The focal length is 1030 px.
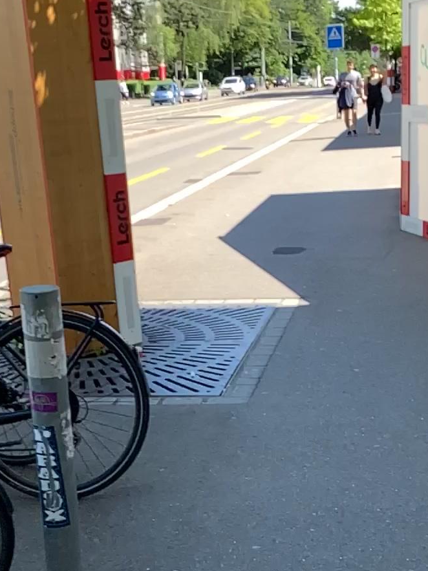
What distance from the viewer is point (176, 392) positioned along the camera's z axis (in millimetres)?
4974

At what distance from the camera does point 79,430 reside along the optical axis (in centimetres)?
441

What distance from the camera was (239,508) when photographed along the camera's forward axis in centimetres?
355

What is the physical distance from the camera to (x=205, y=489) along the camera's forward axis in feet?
12.3
